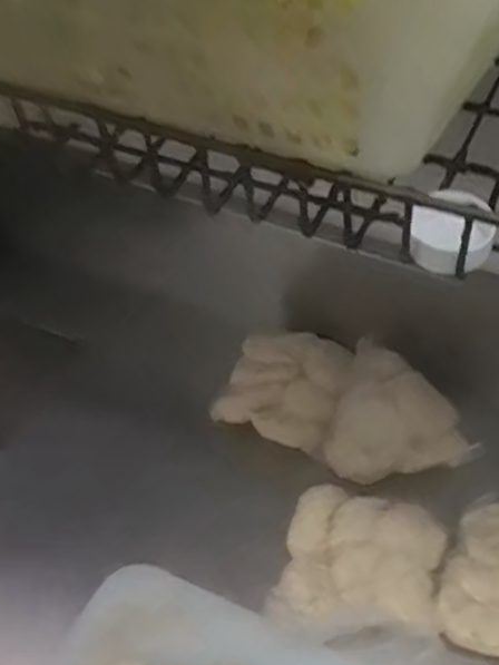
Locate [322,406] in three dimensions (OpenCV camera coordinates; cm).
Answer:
(7.2, 7.3, 76.0)

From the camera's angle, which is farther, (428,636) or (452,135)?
(428,636)

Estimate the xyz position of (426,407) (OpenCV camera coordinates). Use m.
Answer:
(0.168, 0.071, 0.723)

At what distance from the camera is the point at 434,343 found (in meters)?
0.837

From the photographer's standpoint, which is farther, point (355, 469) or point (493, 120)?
point (355, 469)

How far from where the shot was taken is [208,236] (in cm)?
130.8

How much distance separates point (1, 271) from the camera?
1.248 metres

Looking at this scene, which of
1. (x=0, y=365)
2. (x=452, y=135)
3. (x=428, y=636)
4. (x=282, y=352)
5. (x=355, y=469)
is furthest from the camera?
(x=0, y=365)

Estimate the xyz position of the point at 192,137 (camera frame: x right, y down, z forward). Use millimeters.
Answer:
(-24, -82, 345)

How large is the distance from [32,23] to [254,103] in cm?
10.3

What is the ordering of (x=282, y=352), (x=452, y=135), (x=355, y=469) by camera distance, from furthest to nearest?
(x=282, y=352), (x=355, y=469), (x=452, y=135)

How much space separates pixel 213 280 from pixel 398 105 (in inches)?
45.72

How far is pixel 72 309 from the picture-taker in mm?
1428

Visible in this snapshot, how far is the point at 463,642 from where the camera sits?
0.597 meters

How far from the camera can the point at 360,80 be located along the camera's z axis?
0.281m

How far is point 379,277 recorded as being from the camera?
2.651ft

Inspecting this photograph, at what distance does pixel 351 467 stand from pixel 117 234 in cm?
72.8

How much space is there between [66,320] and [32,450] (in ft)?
2.357

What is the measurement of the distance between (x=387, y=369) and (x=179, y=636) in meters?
0.312

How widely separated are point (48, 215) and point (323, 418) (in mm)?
617

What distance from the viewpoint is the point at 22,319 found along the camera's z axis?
1.378 metres

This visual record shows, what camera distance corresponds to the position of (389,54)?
270 millimetres

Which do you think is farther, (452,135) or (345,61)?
(452,135)
